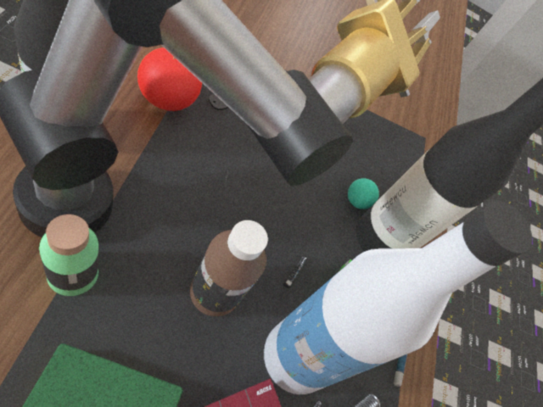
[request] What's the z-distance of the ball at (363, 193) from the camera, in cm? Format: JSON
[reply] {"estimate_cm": 56.0}
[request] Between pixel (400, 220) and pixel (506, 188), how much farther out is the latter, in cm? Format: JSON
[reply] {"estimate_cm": 150.6}
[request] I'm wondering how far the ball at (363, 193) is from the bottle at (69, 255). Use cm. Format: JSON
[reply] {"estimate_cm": 33.7}
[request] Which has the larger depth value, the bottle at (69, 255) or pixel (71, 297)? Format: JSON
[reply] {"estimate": "pixel (71, 297)"}
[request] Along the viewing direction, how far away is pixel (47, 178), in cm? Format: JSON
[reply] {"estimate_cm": 35.7}
